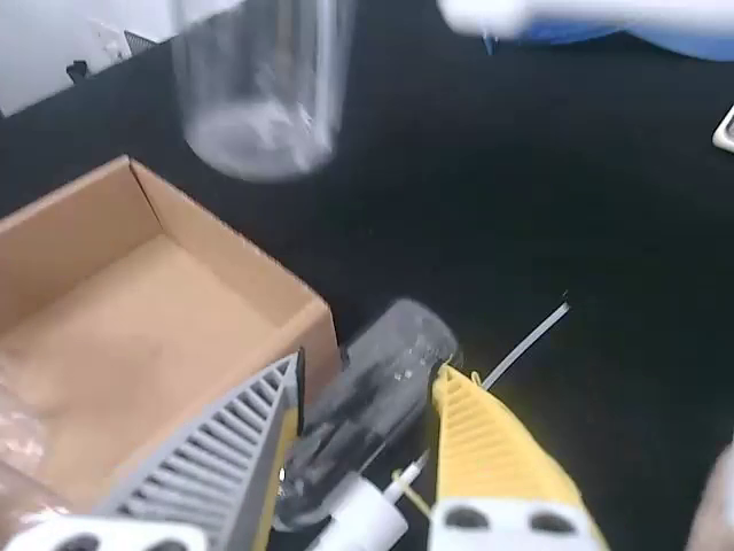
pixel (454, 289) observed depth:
279 millimetres
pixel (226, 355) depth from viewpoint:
258 millimetres
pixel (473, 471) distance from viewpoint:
89 millimetres
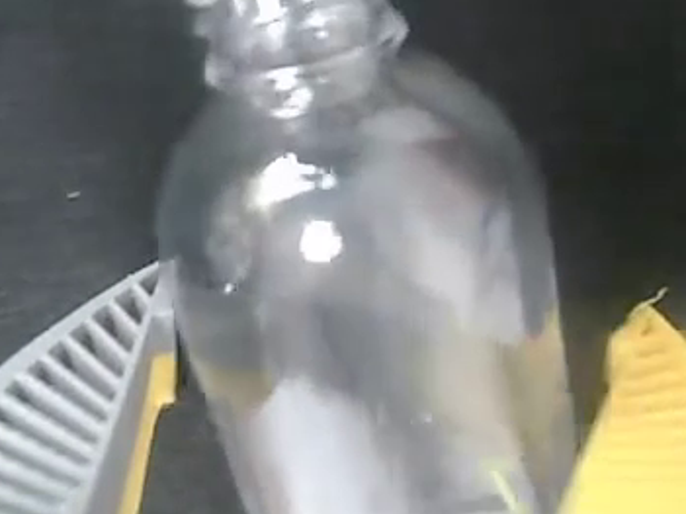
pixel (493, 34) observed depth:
111 millimetres
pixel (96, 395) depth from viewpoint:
103 millimetres
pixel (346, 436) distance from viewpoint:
115 millimetres
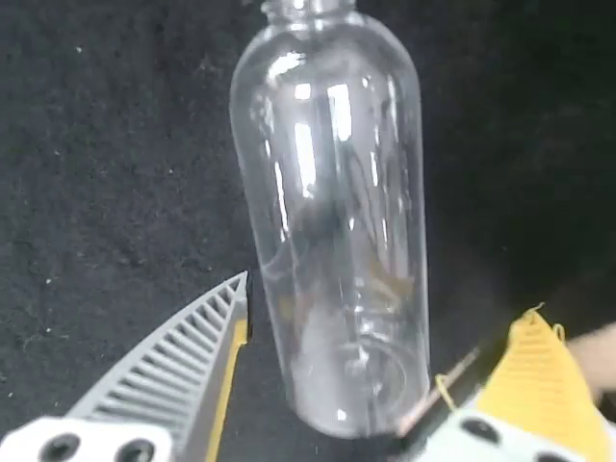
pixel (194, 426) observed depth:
82 millimetres
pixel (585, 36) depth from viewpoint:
107 millimetres
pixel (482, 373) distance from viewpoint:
145 millimetres
